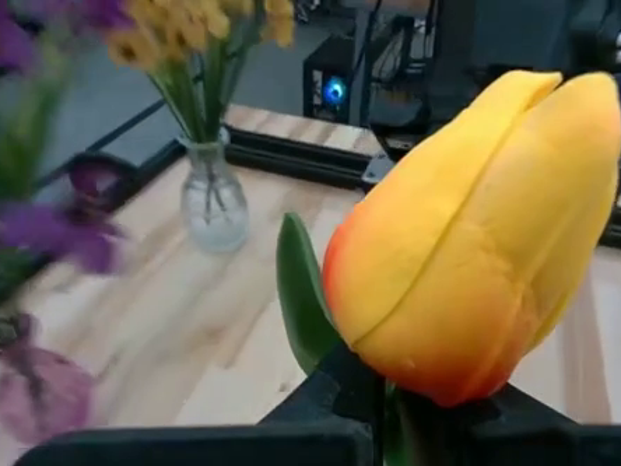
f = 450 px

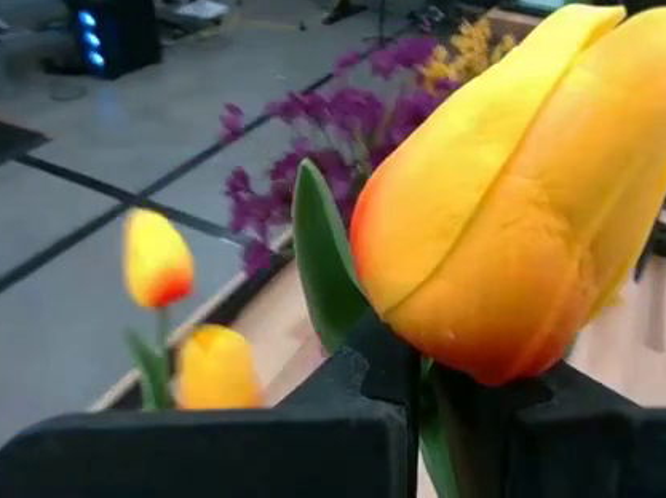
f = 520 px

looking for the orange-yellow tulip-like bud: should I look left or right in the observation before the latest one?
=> right
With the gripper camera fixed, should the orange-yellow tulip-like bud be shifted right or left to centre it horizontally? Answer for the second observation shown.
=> right
